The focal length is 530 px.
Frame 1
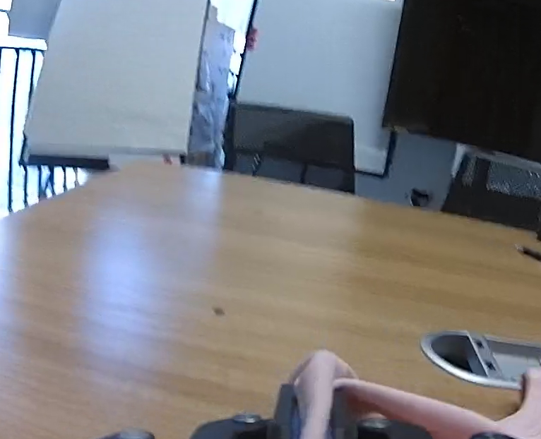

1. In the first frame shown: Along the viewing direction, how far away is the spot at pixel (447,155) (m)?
~1.59 m
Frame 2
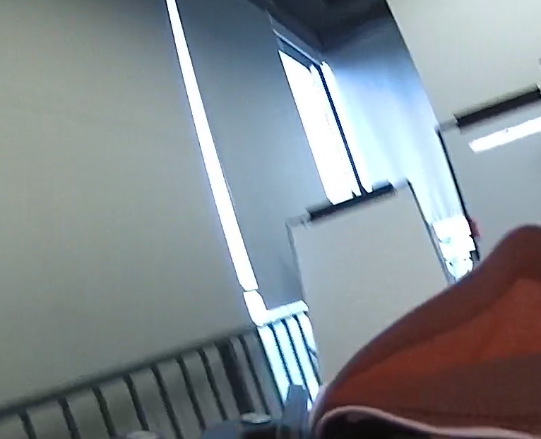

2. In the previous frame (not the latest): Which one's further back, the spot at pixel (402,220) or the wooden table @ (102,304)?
the spot at pixel (402,220)
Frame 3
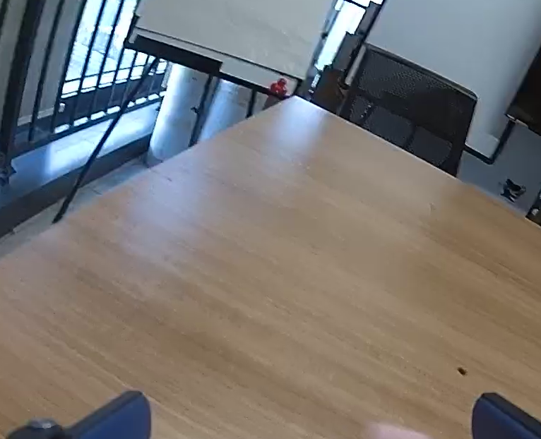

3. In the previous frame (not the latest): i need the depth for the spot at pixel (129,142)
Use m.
~2.03 m
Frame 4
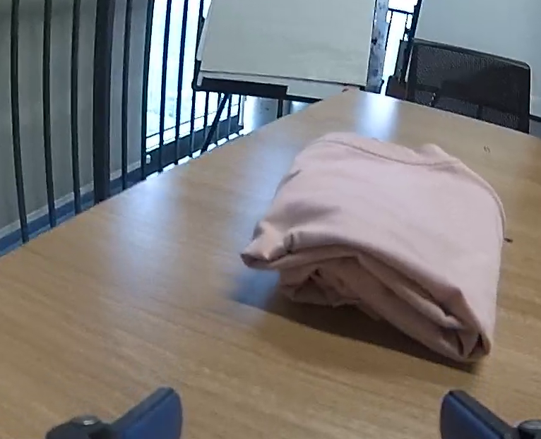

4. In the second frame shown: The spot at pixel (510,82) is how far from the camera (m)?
~2.24 m
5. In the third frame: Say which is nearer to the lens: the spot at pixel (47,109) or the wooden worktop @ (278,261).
the wooden worktop @ (278,261)
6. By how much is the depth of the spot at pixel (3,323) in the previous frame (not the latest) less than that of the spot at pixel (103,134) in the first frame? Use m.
1.29 m
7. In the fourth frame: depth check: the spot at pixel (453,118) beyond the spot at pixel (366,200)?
yes
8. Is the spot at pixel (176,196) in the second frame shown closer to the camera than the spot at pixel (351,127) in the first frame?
no
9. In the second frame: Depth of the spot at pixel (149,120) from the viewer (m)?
~2.18 m
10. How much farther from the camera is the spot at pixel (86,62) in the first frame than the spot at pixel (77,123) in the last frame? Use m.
0.21 m
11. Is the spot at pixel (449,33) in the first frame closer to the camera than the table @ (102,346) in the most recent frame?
no
